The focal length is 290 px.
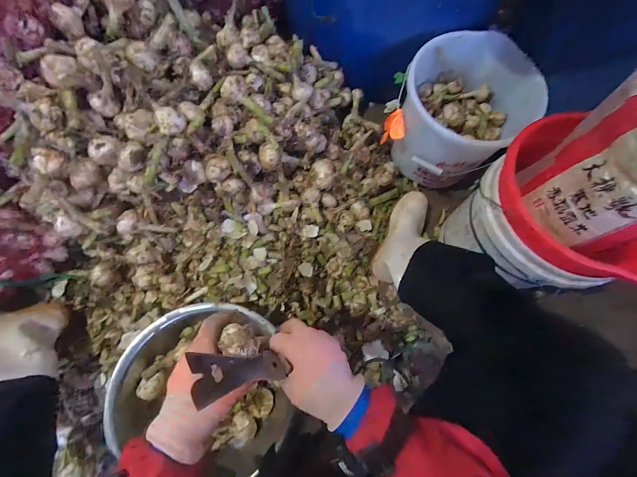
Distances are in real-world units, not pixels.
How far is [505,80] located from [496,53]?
0.195 feet

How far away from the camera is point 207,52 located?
1.947 ft

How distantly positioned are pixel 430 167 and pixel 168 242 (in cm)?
59.3

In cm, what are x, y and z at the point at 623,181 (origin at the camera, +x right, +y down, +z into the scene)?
(39.5, -7.4, 37.4)

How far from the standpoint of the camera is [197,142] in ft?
1.829

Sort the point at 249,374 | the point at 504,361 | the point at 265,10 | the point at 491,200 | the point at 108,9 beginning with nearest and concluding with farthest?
the point at 249,374, the point at 504,361, the point at 491,200, the point at 108,9, the point at 265,10

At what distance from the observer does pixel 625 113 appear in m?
0.383

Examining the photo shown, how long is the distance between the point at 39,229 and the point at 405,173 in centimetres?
82.3

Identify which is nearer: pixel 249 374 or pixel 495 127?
pixel 249 374

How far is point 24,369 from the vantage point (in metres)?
0.504

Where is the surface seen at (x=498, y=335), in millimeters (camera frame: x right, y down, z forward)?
(276, 149, 443)

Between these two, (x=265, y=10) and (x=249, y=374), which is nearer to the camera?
(x=249, y=374)

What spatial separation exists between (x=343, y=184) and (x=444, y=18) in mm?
441

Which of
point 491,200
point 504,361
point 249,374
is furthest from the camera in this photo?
point 491,200

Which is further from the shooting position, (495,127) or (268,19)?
(268,19)

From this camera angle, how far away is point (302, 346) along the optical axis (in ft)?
1.179

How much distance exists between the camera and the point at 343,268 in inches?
26.99

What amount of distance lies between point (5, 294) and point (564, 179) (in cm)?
106.4

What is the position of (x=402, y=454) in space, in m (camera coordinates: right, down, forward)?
(0.087, 0.225, 0.300)

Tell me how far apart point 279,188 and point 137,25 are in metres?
0.432

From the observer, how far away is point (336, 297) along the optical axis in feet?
2.226

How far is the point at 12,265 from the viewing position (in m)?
0.594

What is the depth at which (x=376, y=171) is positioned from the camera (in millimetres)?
737
